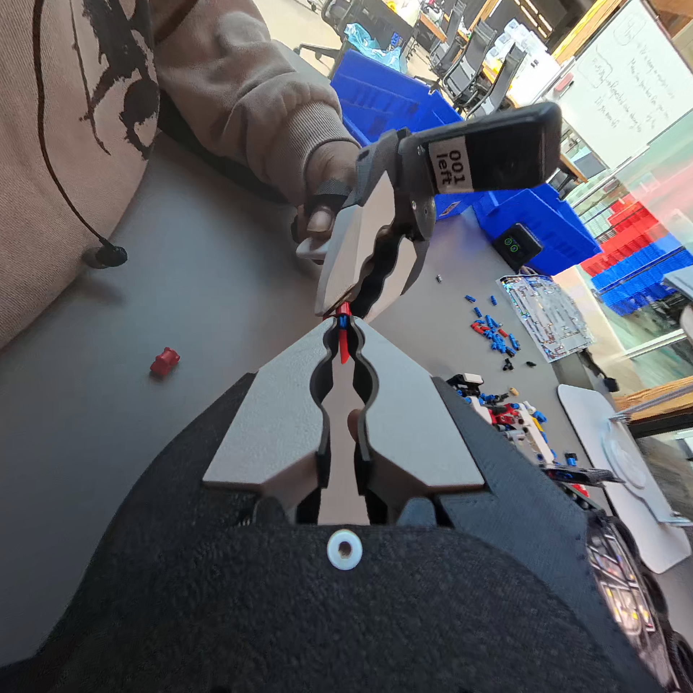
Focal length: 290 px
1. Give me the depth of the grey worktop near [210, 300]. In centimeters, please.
21.1 cm
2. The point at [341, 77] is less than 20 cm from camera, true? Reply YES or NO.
NO
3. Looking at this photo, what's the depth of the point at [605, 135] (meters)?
2.321 m
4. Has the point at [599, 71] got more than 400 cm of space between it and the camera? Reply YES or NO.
NO
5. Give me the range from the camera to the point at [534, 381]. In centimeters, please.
40.2 cm
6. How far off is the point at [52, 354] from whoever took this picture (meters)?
0.150 m
